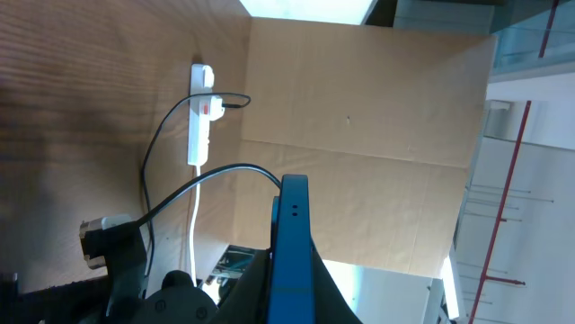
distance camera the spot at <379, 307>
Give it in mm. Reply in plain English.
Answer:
The distance from the camera to the spot at <379, 307> is 3579 mm.
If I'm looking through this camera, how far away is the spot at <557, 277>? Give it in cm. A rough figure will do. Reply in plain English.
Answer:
Measured from the camera, the spot at <557, 277> is 280 cm away.
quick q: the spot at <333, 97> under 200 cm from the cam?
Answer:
yep
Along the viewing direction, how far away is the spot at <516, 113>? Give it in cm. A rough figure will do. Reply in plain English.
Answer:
In this image, the depth of the spot at <516, 113> is roughly 287 cm.
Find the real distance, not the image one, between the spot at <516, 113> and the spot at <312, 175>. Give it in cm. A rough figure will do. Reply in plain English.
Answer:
distance from the spot at <516, 113> to the spot at <312, 175> is roughly 290 cm
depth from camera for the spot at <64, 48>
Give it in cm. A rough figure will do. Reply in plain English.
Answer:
The spot at <64, 48> has a depth from the camera of 29 cm.
